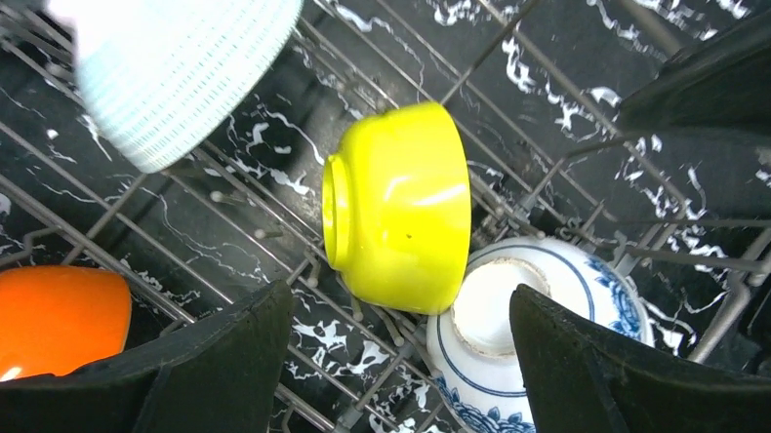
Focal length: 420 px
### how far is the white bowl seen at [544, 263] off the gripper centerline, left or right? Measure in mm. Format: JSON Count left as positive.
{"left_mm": -68}

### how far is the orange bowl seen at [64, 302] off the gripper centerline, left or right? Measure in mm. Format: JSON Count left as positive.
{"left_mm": 155}

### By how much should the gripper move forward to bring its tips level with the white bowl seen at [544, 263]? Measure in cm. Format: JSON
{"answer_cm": 3.7}

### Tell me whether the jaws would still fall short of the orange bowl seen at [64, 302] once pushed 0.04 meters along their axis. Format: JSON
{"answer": false}

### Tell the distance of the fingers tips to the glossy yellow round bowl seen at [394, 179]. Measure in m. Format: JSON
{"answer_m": 0.050}

